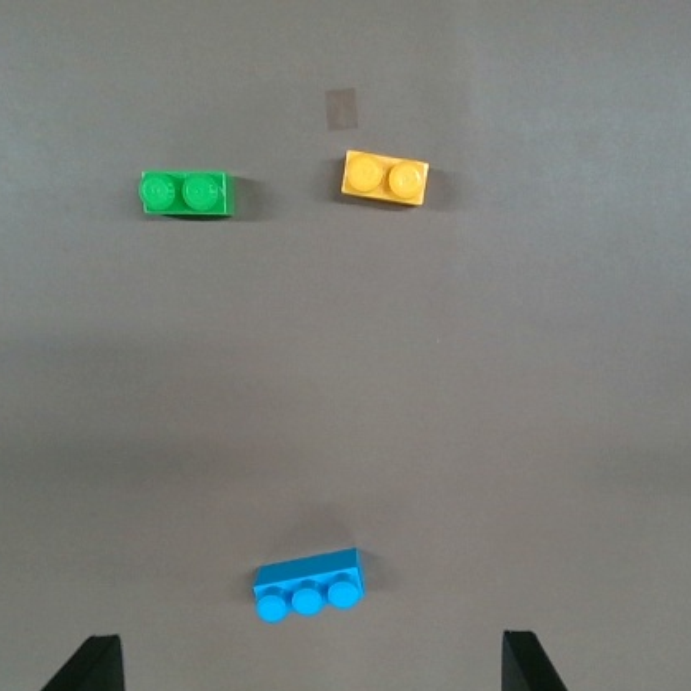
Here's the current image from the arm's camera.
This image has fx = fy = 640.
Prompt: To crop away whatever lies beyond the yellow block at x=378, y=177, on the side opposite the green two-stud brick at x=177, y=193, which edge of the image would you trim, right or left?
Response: right

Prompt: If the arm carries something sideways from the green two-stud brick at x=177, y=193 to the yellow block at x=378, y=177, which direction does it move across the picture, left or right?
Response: right

